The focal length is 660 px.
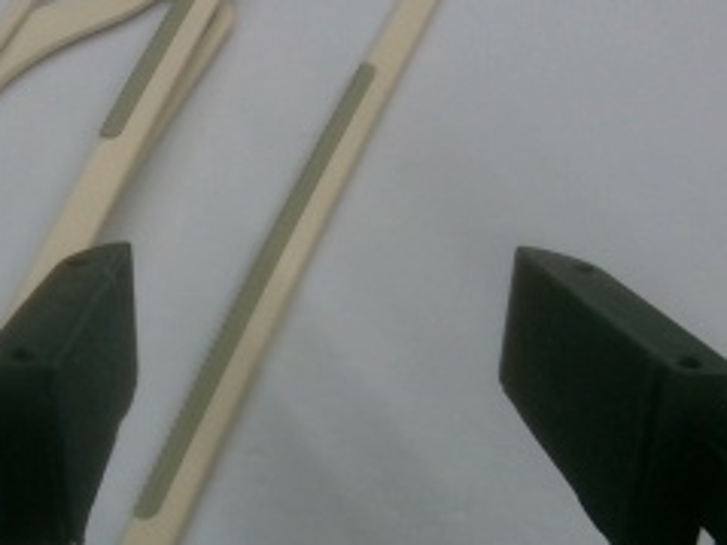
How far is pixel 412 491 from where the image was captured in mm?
169

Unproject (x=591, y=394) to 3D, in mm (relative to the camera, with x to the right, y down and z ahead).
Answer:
(27, 14, 85)

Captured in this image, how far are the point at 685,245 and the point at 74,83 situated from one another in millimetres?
194

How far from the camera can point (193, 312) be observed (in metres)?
0.173

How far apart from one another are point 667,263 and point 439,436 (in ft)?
0.303

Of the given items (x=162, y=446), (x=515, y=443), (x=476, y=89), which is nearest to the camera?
(x=162, y=446)

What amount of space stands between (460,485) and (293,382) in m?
0.048

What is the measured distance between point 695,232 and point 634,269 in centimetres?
2.7

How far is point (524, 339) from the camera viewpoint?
0.325 feet

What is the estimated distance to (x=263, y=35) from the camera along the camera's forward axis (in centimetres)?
21.5

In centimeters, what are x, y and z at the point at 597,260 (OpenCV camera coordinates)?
(6.8, -0.4, 20.9)

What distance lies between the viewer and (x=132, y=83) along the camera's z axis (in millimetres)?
194

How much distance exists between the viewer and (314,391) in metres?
0.173

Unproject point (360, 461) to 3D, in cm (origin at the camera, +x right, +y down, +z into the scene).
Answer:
(-0.1, 4.7, 16.8)

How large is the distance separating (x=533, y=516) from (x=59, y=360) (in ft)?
0.459

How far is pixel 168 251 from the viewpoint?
0.584 feet

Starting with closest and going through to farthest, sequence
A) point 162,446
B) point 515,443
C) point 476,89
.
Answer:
point 162,446 → point 515,443 → point 476,89

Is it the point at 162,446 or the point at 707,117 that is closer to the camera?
the point at 162,446

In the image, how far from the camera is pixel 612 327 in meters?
0.082

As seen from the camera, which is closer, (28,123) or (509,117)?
(28,123)

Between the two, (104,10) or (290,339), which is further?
(104,10)

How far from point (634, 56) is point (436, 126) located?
84 millimetres

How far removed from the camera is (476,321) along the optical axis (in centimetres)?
19.2
